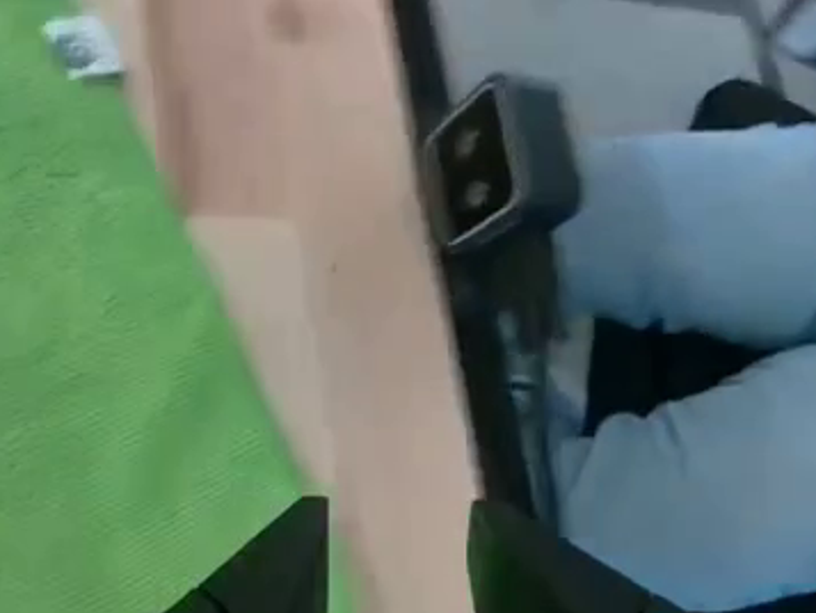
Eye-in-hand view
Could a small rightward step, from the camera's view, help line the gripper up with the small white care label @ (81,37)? No
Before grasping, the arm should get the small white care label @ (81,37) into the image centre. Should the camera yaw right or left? Left
